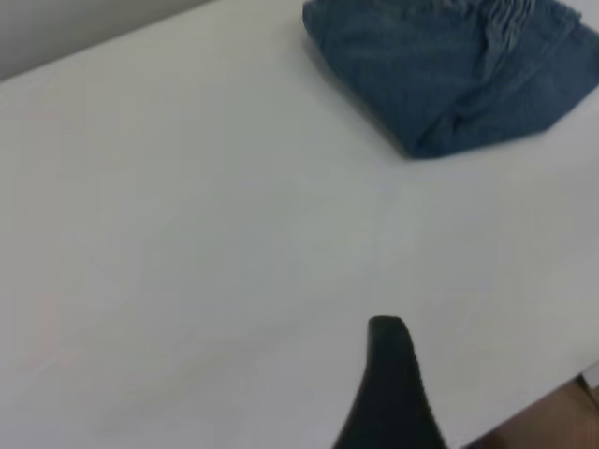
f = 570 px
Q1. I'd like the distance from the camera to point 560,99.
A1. Maybe 59.9 centimetres.

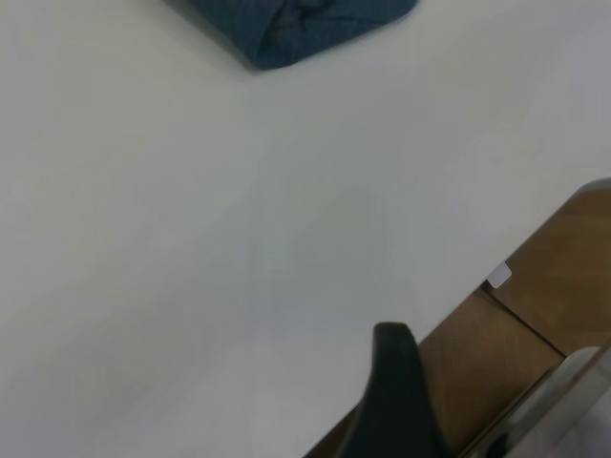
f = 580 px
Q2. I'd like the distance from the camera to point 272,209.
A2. Maybe 44.8 centimetres.

